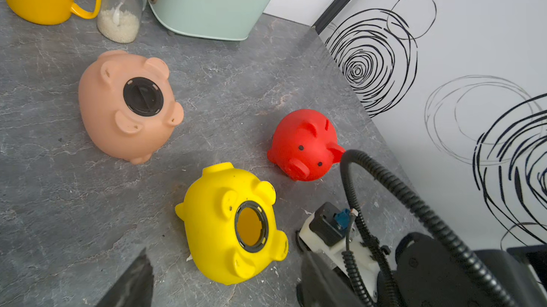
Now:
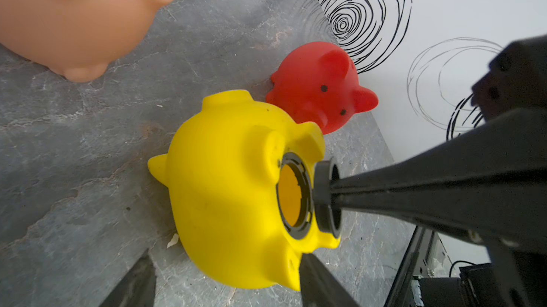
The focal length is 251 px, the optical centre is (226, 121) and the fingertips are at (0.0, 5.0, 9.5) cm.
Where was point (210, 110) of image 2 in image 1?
[205, 176]
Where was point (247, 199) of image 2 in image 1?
[215, 227]
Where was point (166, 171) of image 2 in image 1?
[183, 213]
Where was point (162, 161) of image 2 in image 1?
[181, 207]
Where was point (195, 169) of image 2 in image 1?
[193, 212]
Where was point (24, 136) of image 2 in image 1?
[111, 195]
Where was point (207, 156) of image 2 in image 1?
[197, 204]
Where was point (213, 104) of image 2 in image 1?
[208, 173]
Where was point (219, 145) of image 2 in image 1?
[202, 198]
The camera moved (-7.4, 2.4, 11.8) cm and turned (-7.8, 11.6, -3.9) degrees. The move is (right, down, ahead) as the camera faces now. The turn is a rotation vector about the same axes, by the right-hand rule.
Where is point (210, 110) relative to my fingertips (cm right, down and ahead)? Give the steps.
Match in image 1: (205, 176)
Lens distortion: small
With the camera's turn undone = (205, 176) rotated by (7.8, -11.6, 3.9) degrees = (150, 139)
Shift in x = 150 − 210 = -60 px
Pixels from centre = 150 − 226 = -76 px
Depth = (focal length × move right − pixels from centre × move ahead) / shift = (251 × (-7.4) − (-76) × 11.8) / (-60) = (-1857.4 − (-896.8)) / (-60) = -960.6 / (-60) = 16.0 cm
Right of the camera = (x − centre x) × depth / focal length = (210 − 226) × 16.0 / 251 = -1.0 cm
Down from the camera = (y − centre y) × depth / focal length = (110 − 121) × 16.0 / 251 = -0.7 cm
From the fingertips = (right, down, depth) − fingertips = (-1.0, -0.7, 16.0) − (0.0, 5.0, 9.5) = (-1.0, -5.7, 6.5) cm
Between the fingers? no
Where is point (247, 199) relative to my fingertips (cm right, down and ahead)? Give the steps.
Match in image 1: (215, 227)
Lens distortion: small
With the camera's turn undone = (215, 227) rotated by (7.8, -11.6, 3.9) degrees = (159, 189)
Shift in x = 159 − 247 = -88 px
Pixels from centre = 159 − 226 = -67 px
Depth = (focal length × move right − pixels from centre × move ahead) / shift = (251 × (-7.4) − (-67) × 11.8) / (-88) = (-1857.4 − (-790.6)) / (-88) = -1066.8 / (-88) = 12.1 cm
Right of the camera ≈ 1.0 cm
Down from the camera ≈ 3.6 cm
From the fingertips = (right, down, depth) − fingertips = (1.0, 3.6, 12.1) − (0.0, 5.0, 9.5) = (1.0, -1.4, 2.6) cm
Between the fingers? no
